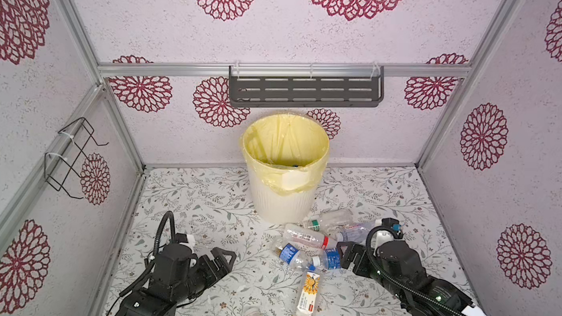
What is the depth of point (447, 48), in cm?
91.5
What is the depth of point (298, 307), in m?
0.81
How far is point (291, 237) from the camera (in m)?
0.96
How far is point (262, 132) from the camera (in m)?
1.00
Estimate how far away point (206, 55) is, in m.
0.93
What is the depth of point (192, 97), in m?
1.04
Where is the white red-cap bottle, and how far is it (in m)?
(308, 235), 0.960 m
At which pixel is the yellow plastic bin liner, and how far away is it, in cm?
(286, 153), 107.9 cm
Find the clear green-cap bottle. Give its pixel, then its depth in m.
(339, 217), 1.075 m
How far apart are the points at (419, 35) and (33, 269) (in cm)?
121.9
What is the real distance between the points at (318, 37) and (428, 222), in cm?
73.3
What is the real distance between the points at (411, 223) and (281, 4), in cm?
82.1
